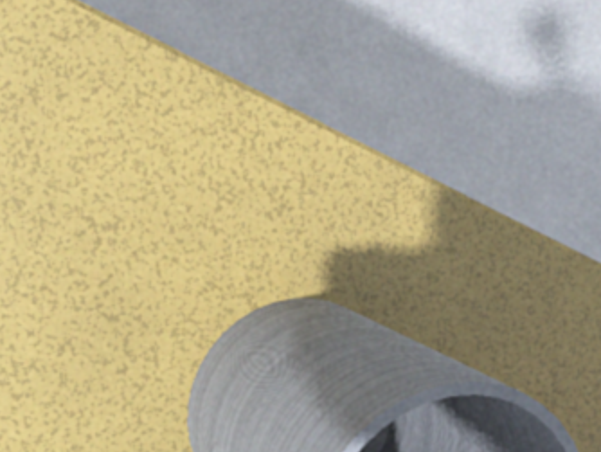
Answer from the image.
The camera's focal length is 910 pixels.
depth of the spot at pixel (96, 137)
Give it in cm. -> ~27.5 cm
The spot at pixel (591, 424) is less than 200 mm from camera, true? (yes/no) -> No
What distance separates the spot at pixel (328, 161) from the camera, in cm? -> ~30.3 cm
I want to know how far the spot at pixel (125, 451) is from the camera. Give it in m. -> ~0.289 m
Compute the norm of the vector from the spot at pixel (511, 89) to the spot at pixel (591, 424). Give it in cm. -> ~101.2 cm
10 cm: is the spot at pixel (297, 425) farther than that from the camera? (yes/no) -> Yes
